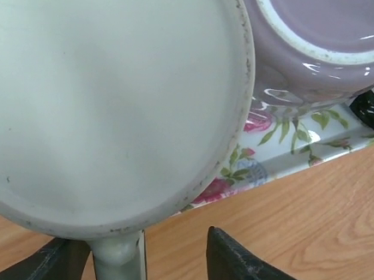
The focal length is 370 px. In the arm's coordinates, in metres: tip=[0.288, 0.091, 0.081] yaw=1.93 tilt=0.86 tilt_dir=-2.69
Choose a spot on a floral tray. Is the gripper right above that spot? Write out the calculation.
Floral tray: at (308, 146)
Going straight down, the gripper lands at: (143, 235)
Error right in the picture ≈ 0.086 m
Error up in the picture ≈ 0.042 m
Picture right, in the arm's axes = (cos(yaw), sin(yaw)) = (cos(1.93), sin(1.93)) = (-0.352, 0.936)
Picture up, in the arm's axes = (-sin(yaw), cos(yaw)) = (-0.936, -0.352)
Move = error right * picture right + error up * picture up = 0.086 * (-0.352, 0.936) + 0.042 * (-0.936, -0.352) = (-0.070, 0.066) m
Goal = tip + move = (0.288, 0.091) + (-0.070, 0.066) = (0.218, 0.157) m
Length of the move = sqrt((-0.070)^2 + 0.066^2) = 0.096 m
Lined up (within 0.02 m)? 0.096 >= 0.02, so no
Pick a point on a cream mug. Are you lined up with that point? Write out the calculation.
Cream mug: at (86, 102)
Going straight down, the gripper lands at: (143, 235)
Error right in the picture ≈ -0.012 m
Error up in the picture ≈ 0.044 m
Picture right, in the arm's axes = (cos(yaw), sin(yaw)) = (cos(1.93), sin(1.93)) = (-0.352, 0.936)
Picture up, in the arm's axes = (-sin(yaw), cos(yaw)) = (-0.936, -0.352)
Move = error right * picture right + error up * picture up = -0.012 * (-0.352, 0.936) + 0.044 * (-0.936, -0.352) = (-0.037, -0.027) m
Goal = tip + move = (0.288, 0.091) + (-0.037, -0.027) = (0.251, 0.064) m
Length of the move = sqrt((-0.037)^2 + (-0.027)^2) = 0.046 m
Lined up (within 0.02 m)? 0.046 >= 0.02, so no
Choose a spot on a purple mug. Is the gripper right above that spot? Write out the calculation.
Purple mug: at (353, 27)
Going straight down, the gripper lands at: (143, 235)
Error right in the picture ≈ 0.073 m
Error up in the picture ≈ 0.076 m
Picture right, in the arm's axes = (cos(yaw), sin(yaw)) = (cos(1.93), sin(1.93)) = (-0.352, 0.936)
Picture up, in the arm's axes = (-sin(yaw), cos(yaw)) = (-0.936, -0.352)
Move = error right * picture right + error up * picture up = 0.073 * (-0.352, 0.936) + 0.076 * (-0.936, -0.352) = (-0.097, 0.042) m
Goal = tip + move = (0.288, 0.091) + (-0.097, 0.042) = (0.191, 0.133) m
Length of the move = sqrt((-0.097)^2 + 0.042^2) = 0.106 m
Lined up (within 0.02 m)? 0.106 >= 0.02, so no
